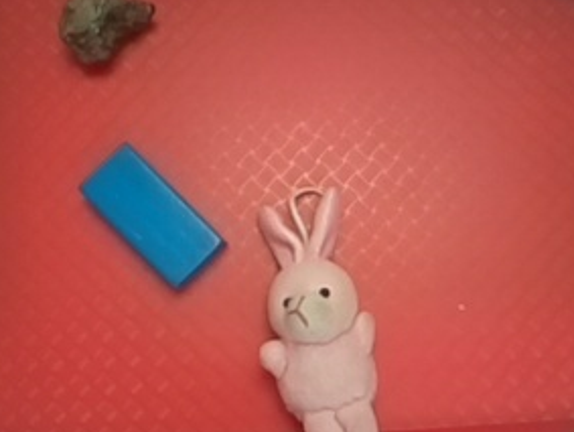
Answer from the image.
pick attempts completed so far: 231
- Calculate the distance from the spot at x=542, y=37 to the pink bunny @ x=317, y=327.
- Approx. 0.169 m.
- Determine whether the pink bunny @ x=317, y=327 is positioned at a distance of less than 0.57 m from the camera. Answer yes or no.
- Yes.
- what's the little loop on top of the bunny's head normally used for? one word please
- hanging
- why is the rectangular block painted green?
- the block is actually blue, not green.
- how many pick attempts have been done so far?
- 231 pick attempts
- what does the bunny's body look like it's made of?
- soft, fuzzy fabric
- Find the distance between the spot at x=207, y=280 and the camera.
- Approx. 0.285 m.
- Estimate the camera's range to the spot at x=469, y=130.
- Approx. 0.295 m.
